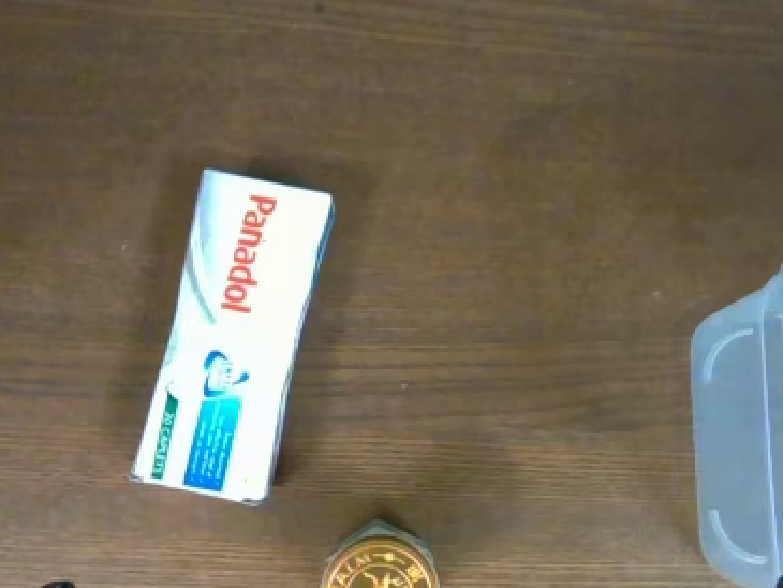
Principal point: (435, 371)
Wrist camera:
> Determine the vector, in mm, from the camera's origin to the gold-lidded jar, with components along x right, y down, z forward.
(-17, 71, 231)
